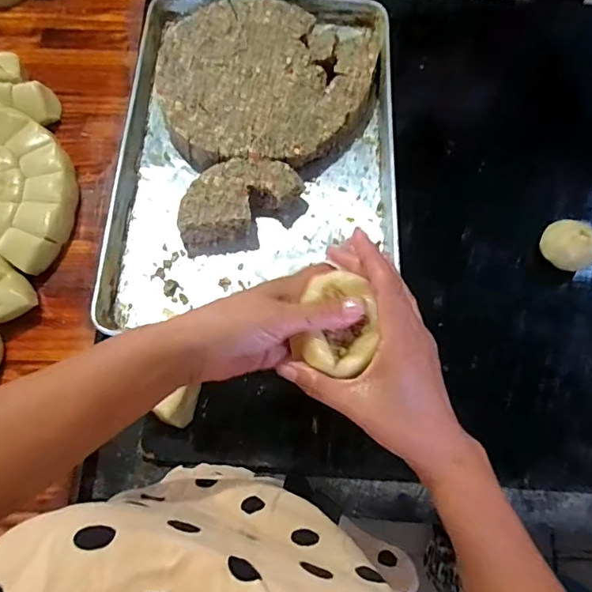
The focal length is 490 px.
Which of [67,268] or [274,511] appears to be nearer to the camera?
[274,511]

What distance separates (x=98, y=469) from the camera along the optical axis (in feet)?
2.09

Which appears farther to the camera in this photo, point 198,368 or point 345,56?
point 345,56

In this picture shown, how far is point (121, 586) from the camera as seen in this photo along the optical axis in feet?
0.76

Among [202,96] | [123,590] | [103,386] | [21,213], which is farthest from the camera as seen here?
[202,96]

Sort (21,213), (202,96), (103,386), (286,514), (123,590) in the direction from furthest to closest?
(202,96) > (21,213) > (286,514) > (103,386) > (123,590)

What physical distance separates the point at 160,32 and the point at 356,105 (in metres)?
0.37

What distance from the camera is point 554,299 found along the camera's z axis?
711 mm

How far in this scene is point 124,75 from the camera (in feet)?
2.52

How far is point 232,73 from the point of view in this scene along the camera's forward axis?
0.76 m

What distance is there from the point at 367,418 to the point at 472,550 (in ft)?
0.34

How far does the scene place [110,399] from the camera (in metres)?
0.31

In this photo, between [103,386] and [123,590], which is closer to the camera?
[123,590]

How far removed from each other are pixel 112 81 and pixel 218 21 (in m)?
0.20

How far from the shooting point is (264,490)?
1.307 ft

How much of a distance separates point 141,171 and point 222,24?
27.8 centimetres

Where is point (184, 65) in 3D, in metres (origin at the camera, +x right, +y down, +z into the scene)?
(-0.174, -0.360, 0.754)

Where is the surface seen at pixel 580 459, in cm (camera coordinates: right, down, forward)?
(37.9, 21.7, 65.8)

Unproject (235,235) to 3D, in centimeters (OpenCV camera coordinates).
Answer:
(-9.0, -9.0, 72.3)

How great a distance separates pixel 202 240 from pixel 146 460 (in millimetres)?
308

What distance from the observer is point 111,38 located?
31.62 inches

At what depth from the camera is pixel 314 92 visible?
0.75 m

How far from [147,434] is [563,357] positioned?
1.884 ft
